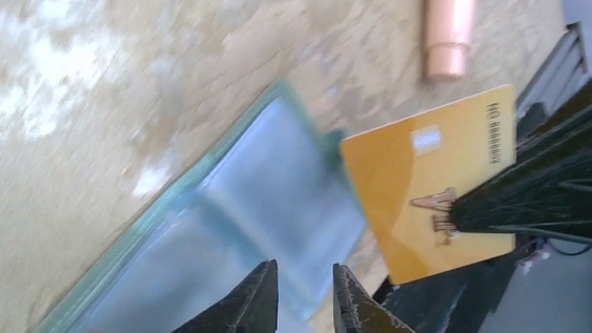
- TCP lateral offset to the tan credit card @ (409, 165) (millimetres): 36 right
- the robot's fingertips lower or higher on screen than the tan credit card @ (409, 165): lower
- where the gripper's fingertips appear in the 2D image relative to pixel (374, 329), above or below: above
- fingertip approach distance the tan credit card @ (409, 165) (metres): 0.02
